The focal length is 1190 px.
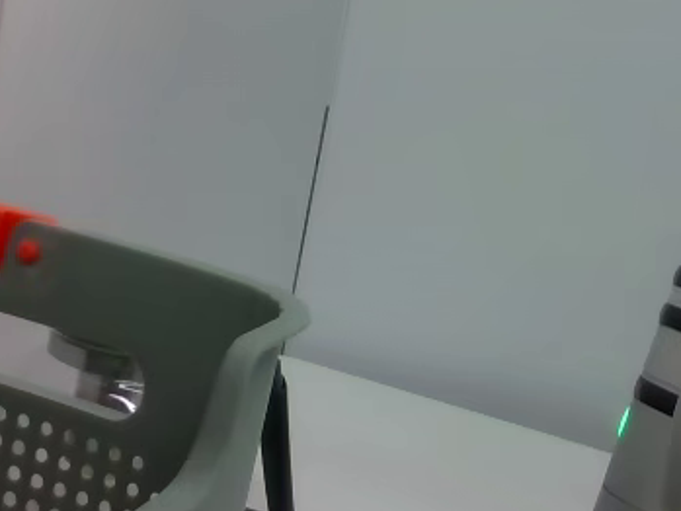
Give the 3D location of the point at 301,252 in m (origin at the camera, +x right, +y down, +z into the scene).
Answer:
(-0.033, -0.002, 0.998)

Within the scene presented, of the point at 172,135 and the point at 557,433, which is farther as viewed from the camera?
the point at 557,433

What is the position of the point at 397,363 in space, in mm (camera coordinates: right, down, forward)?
(47, 89, 983)

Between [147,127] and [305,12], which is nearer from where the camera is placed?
[147,127]

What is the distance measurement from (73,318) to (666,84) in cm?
58.1

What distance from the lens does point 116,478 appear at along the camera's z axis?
17.27 inches

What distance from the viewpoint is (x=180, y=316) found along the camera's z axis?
0.423 m

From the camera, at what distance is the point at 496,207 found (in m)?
0.939

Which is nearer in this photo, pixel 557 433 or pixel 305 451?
pixel 305 451

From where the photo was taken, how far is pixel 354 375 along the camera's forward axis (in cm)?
99.7

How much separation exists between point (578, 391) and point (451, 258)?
14.6 cm

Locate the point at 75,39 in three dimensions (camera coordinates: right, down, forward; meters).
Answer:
(-0.147, -0.120, 0.672)

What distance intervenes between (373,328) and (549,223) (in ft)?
0.563

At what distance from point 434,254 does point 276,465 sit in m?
0.388

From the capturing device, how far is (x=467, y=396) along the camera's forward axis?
968 millimetres

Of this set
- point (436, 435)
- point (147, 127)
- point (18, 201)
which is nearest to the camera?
point (18, 201)

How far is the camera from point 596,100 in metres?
0.903

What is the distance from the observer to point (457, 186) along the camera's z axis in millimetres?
948

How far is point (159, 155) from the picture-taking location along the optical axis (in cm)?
77.7

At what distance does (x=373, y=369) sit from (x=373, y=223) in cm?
12.2

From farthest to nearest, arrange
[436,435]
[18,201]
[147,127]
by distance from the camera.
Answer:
[436,435]
[147,127]
[18,201]

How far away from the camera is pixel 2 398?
455 mm

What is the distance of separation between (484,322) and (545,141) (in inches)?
6.08
